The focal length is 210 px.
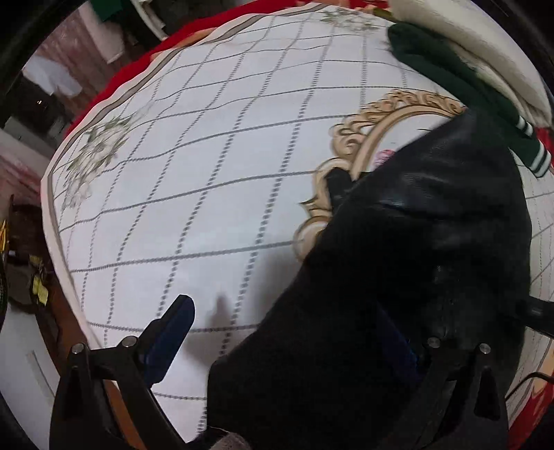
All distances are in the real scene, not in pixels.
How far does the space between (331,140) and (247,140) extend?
0.099m

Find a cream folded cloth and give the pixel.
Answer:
[484,38]

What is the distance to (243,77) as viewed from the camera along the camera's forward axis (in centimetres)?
25.9

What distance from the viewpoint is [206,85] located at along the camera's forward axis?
0.853 feet

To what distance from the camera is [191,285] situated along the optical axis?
7.76 inches

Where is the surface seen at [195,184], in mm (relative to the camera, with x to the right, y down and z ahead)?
(-96, -57, 226)

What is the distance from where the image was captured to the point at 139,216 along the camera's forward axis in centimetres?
22.2

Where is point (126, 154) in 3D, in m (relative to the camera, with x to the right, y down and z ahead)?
(-0.229, -0.119, 0.240)

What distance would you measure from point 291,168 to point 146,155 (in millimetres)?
201

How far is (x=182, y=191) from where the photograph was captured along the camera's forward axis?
225 millimetres

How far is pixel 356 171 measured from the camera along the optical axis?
0.212 metres

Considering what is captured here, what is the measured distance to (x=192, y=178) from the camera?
8.97 inches

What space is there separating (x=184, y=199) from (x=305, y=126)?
16.7 centimetres

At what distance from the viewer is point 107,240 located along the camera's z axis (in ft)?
0.715

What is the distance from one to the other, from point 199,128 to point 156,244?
0.517 ft

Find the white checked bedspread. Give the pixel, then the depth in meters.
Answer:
(207,173), 0.228 meters

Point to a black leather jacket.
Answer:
(415, 242)
